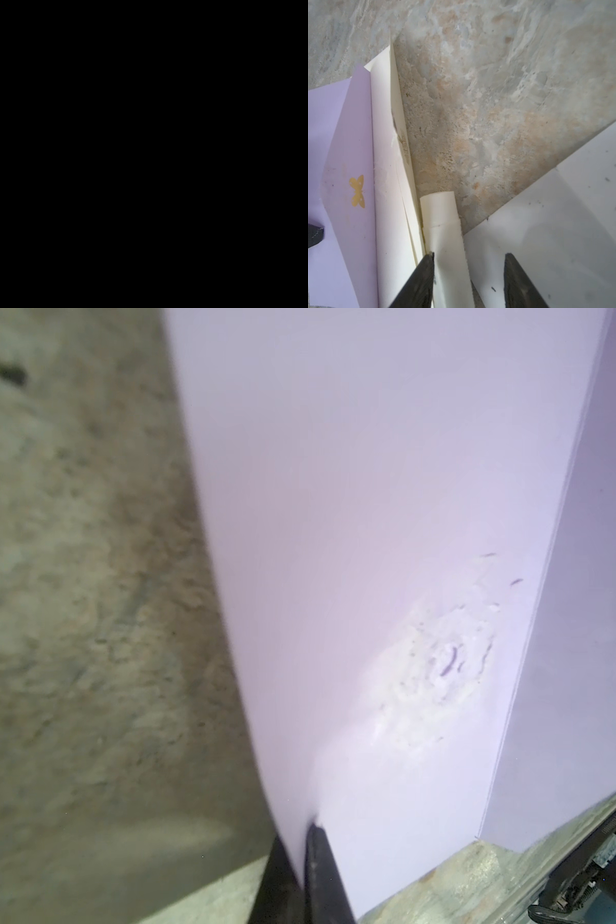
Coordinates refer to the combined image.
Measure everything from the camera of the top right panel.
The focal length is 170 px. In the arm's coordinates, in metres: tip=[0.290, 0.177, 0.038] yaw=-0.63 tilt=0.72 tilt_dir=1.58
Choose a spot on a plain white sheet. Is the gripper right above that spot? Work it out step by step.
Plain white sheet: at (614, 213)
Spot straight below the gripper: (480, 249)
Offset right in the image ≈ 0.072 m
Offset up in the image ≈ 0.027 m
Image right, in the arm's axes = (cos(yaw), sin(yaw)) = (cos(-0.63), sin(-0.63)) = (0.808, -0.589)
Image up, in the arm's axes = (-sin(yaw), cos(yaw)) = (0.589, 0.808)
Move = offset right × image right + offset up × image up = 0.072 × (0.808, -0.589) + 0.027 × (0.589, 0.808) = (0.074, -0.021) m
Goal = tip + move = (0.290, 0.177) + (0.074, -0.021) = (0.364, 0.156) m
Distance to move = √(0.074² + (-0.021)²) = 0.077 m
Lined up (within 0.02 m)? 0.077 ≥ 0.02, so no
